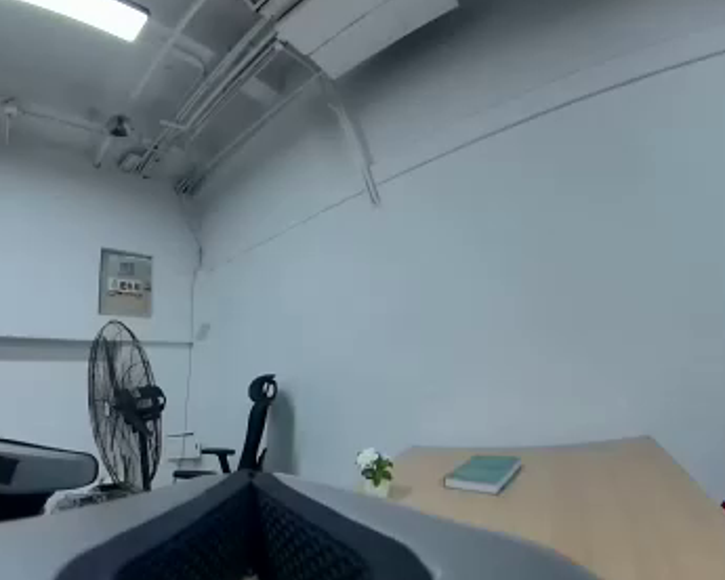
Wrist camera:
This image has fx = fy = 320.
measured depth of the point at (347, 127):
185.8 centimetres
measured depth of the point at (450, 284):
153.2 centimetres
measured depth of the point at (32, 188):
145.5 centimetres
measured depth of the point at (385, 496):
83.4 centimetres
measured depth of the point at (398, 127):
179.1 centimetres
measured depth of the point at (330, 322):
181.9 centimetres
